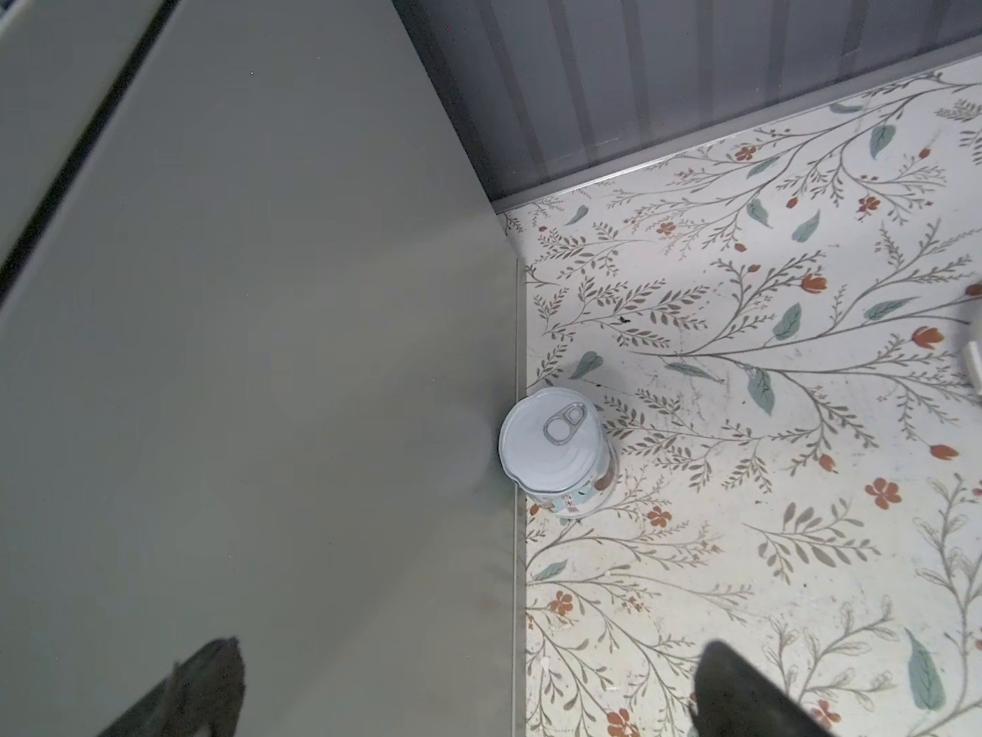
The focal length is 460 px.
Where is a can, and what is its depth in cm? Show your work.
Location: (558, 454)
Opposite edges: (509, 476), (605, 434)
Size in the image = sqrt((605 - 509)^2 + (476 - 434)^2) = 105 px
Physical size ≈ 7.1 cm
Depth = focal length * physical size / size in the image = 460 * 7.1 / 105 = 31.1 cm
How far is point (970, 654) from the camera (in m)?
0.24
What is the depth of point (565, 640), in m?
0.32
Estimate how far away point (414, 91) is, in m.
0.30
